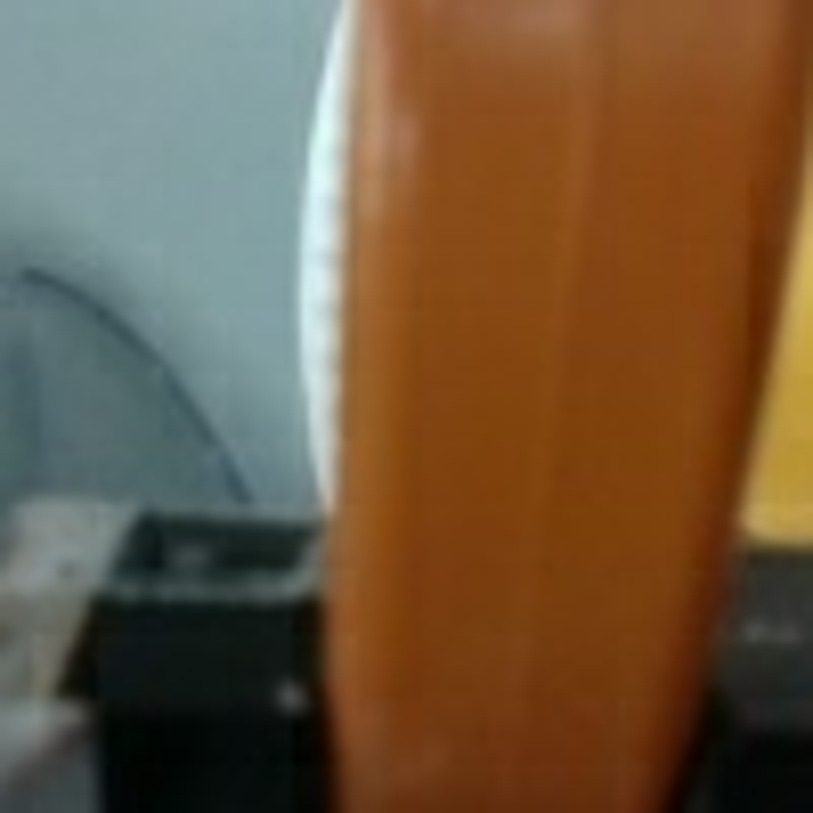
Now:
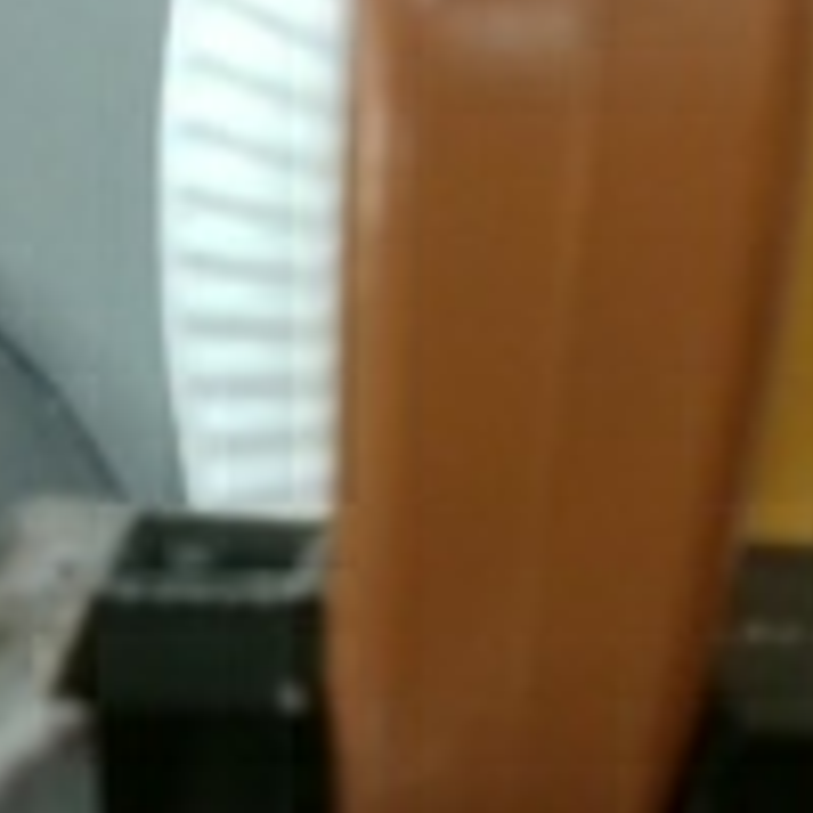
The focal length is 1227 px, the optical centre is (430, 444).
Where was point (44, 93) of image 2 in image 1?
[175, 109]
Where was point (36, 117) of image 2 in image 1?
[166, 129]
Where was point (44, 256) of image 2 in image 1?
[163, 248]
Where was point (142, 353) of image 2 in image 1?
[253, 334]
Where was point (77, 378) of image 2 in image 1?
[186, 355]
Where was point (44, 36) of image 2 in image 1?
[180, 61]
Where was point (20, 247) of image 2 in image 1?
[139, 240]
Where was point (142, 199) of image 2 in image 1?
[263, 202]
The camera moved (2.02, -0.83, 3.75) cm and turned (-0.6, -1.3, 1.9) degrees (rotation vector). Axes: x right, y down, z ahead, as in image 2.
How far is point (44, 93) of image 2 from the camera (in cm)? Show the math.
Same point in image 1: (175, 109)
Lens distortion: small
Corrected for the turn = (175, 109) rotated by (0.6, 1.3, -1.9) degrees = (192, 105)
Disparity in x = 192 − 44 = 148 px
Pixels from centre = 192 − 430 = -238 px
Depth = (focal length × move right − pixels from centre × move ahead) / disparity = (1227 × 2.02 − (-238) × 3.75) / 148 = (2478.54 − (-892.5)) / 148 = 3371.04 / 148 = 22.8 cm
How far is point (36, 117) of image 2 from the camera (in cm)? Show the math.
Same point in image 1: (166, 129)
Lens distortion: small
Corrected for the turn = (166, 129) rotated by (0.6, 1.3, -1.9) degrees = (184, 125)
Disparity in x = 184 − 36 = 148 px
Pixels from centre = 184 − 430 = -246 px
Depth = (focal length × move right − pixels from centre × move ahead) / disparity = (1227 × 2.02 − (-246) × 3.75) / 148 = (2478.54 − (-922.5)) / 148 = 3401.04 / 148 = 23.0 cm
